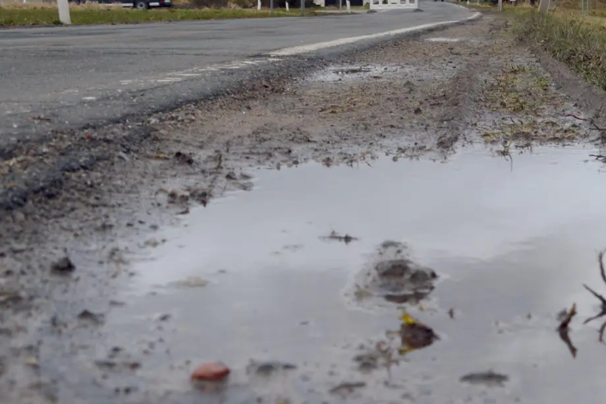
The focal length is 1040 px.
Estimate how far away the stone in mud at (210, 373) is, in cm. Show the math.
Opposite edges: (191, 374), (230, 370)
Physical size ≈ 8.7 cm
Apparent size = sqrt((230 - 191)^2 + (374 - 370)^2) = 39 px
Depth = focal length * physical size / apparent size = 1040 * 8.7 / 39 = 232.0 cm
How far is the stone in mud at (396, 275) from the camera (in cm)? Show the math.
Opposite edges: (356, 278), (437, 278)
Physical size ≈ 24.0 cm
Apparent size = 437 - 356 = 81 px
Depth = focal length * physical size / apparent size = 1040 * 24.0 / 81 = 308.1 cm
